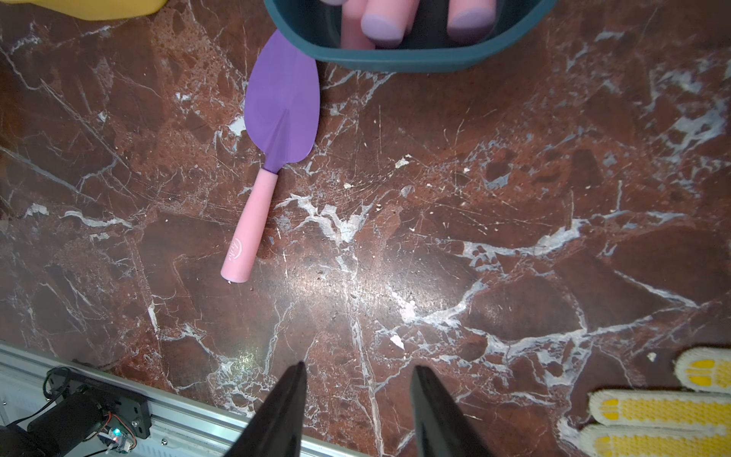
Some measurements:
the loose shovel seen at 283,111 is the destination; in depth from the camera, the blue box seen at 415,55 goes farther
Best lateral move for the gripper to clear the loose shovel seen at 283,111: right.
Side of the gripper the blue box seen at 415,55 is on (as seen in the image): right
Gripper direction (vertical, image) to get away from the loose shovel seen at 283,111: down.
